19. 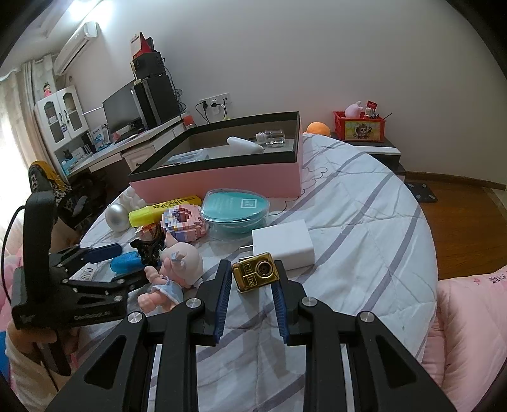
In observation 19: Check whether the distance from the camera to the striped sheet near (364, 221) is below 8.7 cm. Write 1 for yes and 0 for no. 0
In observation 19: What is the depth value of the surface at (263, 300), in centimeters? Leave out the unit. 14.0
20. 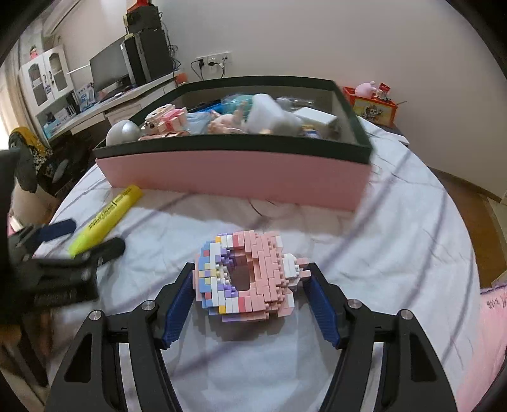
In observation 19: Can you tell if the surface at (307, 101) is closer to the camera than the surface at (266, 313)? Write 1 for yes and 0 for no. 0
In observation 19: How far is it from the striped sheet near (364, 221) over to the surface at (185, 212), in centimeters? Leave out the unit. 19.5
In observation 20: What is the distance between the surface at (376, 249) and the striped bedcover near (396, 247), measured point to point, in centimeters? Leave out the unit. 1.9
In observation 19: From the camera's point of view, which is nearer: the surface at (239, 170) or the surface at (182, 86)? surface at (239, 170)
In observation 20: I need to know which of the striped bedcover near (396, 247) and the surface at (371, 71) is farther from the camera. surface at (371, 71)
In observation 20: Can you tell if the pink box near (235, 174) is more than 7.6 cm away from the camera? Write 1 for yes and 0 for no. 1
